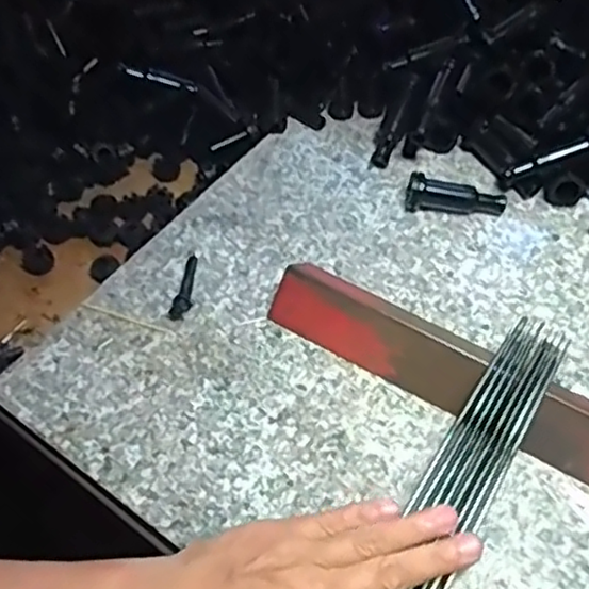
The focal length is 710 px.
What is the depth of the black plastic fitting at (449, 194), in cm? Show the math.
Opposite edges: (405, 191), (506, 198)
Actual span ≈ 6.8 cm
Span in the image = √((506 - 405)² + (198 - 191)²) = 101 px
Depth = focal length · actual span / span in the image = 710 · 6.8 / 101 = 47.8 cm
